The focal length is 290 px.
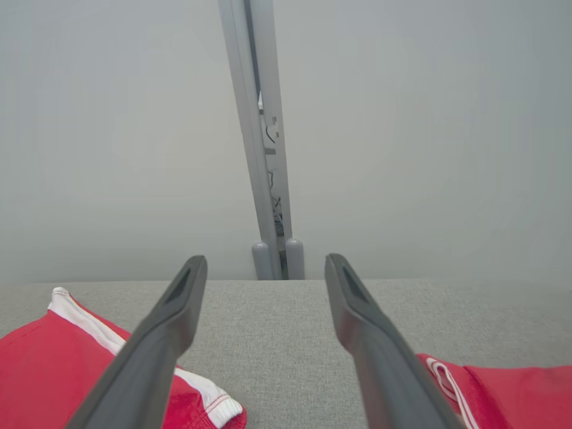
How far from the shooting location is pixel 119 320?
323 mm

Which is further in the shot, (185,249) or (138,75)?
(185,249)

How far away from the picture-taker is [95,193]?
60.1 centimetres

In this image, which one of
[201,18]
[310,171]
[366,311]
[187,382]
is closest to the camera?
[366,311]

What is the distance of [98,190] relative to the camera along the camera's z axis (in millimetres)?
596

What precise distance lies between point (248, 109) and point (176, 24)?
16.3cm

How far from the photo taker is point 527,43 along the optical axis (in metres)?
0.44

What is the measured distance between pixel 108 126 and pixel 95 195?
0.16 meters

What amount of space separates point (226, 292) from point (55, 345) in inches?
7.45

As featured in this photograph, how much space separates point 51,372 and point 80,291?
0.580 ft

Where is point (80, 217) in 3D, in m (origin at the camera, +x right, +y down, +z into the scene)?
(-0.463, 0.006, 0.631)

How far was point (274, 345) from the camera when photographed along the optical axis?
0.924ft

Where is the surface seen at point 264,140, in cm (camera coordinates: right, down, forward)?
(-4.0, -13.4, 55.2)

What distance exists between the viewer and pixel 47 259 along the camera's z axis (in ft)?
2.29

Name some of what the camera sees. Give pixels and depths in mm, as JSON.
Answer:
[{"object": "garment", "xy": [35, 375], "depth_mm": 236}]

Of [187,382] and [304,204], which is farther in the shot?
[304,204]

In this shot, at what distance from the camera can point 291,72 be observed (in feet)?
1.61

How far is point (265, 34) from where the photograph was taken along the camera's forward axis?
47.1 centimetres
